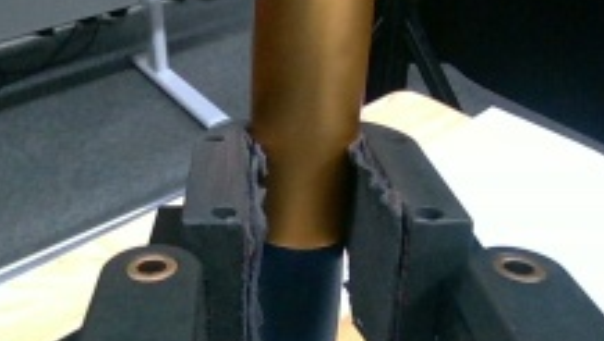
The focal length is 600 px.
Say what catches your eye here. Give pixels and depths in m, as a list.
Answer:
- gold ferrule (314, 84): 0.083 m

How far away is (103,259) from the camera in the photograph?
1.398ft

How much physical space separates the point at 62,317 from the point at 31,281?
1.68 inches

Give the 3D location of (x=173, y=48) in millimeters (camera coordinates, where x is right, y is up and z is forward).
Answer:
(-445, 419, 2027)

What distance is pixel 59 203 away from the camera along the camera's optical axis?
1386 millimetres

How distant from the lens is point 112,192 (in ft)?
4.671

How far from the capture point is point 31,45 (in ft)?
6.594

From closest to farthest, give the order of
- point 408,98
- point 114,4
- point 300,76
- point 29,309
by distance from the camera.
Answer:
point 300,76
point 29,309
point 408,98
point 114,4

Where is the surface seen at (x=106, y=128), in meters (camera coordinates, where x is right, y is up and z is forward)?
(-0.546, 0.116, 1.632)

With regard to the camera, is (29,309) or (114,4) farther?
(114,4)

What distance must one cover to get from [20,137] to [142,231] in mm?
1315

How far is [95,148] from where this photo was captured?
61.44 inches

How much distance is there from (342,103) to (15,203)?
1.469 metres

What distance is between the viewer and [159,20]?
1.722 meters

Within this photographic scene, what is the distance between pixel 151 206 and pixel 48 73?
77.4cm

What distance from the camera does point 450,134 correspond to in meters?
0.536

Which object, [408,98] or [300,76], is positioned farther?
[408,98]

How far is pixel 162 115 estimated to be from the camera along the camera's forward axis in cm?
170.0
